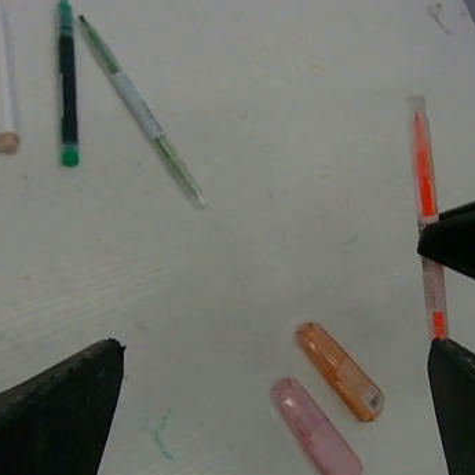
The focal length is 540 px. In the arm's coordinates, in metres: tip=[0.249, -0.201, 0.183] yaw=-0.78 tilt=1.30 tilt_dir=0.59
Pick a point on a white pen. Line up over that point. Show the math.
White pen: at (2, 98)
Spot straight below the gripper: (95, 410)
Gap right in the image: about -0.078 m
Gap up in the image: about 0.160 m
Image right, in the arm's axes = (cos(yaw), sin(yaw)) = (cos(-0.78), sin(-0.78)) = (0.711, -0.703)
Image up, in the arm's axes = (-sin(yaw), cos(yaw)) = (0.703, 0.711)
Move = gap right * image right + gap up * image up = -0.078 * (0.711, -0.703) + 0.160 * (0.703, 0.711) = (0.057, 0.169) m
Goal = tip + move = (0.249, -0.201) + (0.057, 0.169) = (0.306, -0.032) m
Distance to move = sqrt(0.057^2 + 0.169^2) = 0.178 m
Lined up before the move (within 0.02 m)? 0.178 >= 0.02, so no
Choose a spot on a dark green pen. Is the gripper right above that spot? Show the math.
Dark green pen: at (65, 13)
Spot straight below the gripper: (95, 410)
Gap right in the image: about -0.057 m
Gap up in the image: about 0.237 m
Image right, in the arm's axes = (cos(yaw), sin(yaw)) = (cos(-0.78), sin(-0.78)) = (0.711, -0.703)
Image up, in the arm's axes = (-sin(yaw), cos(yaw)) = (0.703, 0.711)
Move = gap right * image right + gap up * image up = -0.057 * (0.711, -0.703) + 0.237 * (0.703, 0.711) = (0.126, 0.209) m
Goal = tip + move = (0.249, -0.201) + (0.126, 0.209) = (0.375, 0.008) m
Distance to move = sqrt(0.126^2 + 0.209^2) = 0.244 m
Lined up (within 0.02 m)? 0.244 >= 0.02, so no
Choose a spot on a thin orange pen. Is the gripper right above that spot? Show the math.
Thin orange pen: at (423, 219)
Spot straight below the gripper: (95, 410)
Gap right in the image: about 0.090 m
Gap up in the image: about 0.075 m
Image right, in the arm's axes = (cos(yaw), sin(yaw)) = (cos(-0.78), sin(-0.78)) = (0.711, -0.703)
Image up, in the arm's axes = (-sin(yaw), cos(yaw)) = (0.703, 0.711)
Move = gap right * image right + gap up * image up = 0.090 * (0.711, -0.703) + 0.075 * (0.703, 0.711) = (0.117, -0.010) m
Goal = tip + move = (0.249, -0.201) + (0.117, -0.010) = (0.366, -0.211) m
Distance to move = sqrt(0.117^2 + (-0.010)^2) = 0.117 m
Lined up (within 0.02 m)? 0.117 >= 0.02, so no
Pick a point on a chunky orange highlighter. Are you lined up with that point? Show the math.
Chunky orange highlighter: at (362, 397)
Spot straight below the gripper: (95, 410)
Gap right in the image: about 0.179 m
Gap up in the image: about 0.021 m
Image right, in the arm's axes = (cos(yaw), sin(yaw)) = (cos(-0.78), sin(-0.78)) = (0.711, -0.703)
Image up, in the arm's axes = (-sin(yaw), cos(yaw)) = (0.703, 0.711)
Move = gap right * image right + gap up * image up = 0.179 * (0.711, -0.703) + 0.021 * (0.703, 0.711) = (0.142, -0.111) m
Goal = tip + move = (0.249, -0.201) + (0.142, -0.111) = (0.391, -0.312) m
Distance to move = sqrt(0.142^2 + (-0.111)^2) = 0.180 m
Lined up (within 0.02 m)? 0.180 >= 0.02, so no
